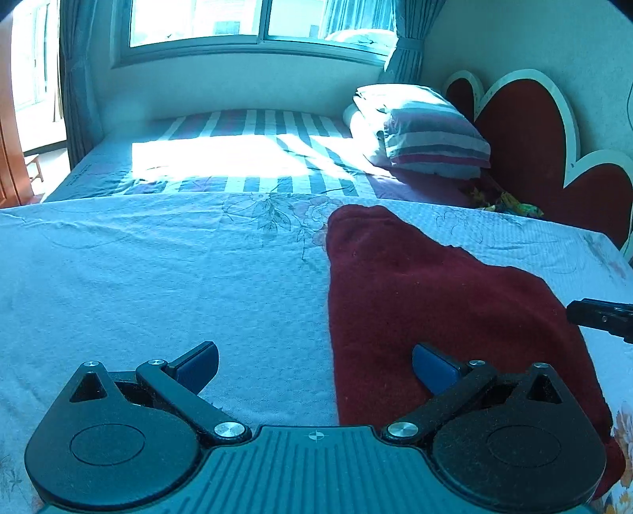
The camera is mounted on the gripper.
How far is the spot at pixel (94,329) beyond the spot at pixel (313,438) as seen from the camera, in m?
roughly 0.124 meters

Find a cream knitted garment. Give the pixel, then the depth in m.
no cream knitted garment visible

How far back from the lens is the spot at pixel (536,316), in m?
roughly 0.175 meters

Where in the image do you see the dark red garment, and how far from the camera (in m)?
(427,300), 0.172 meters

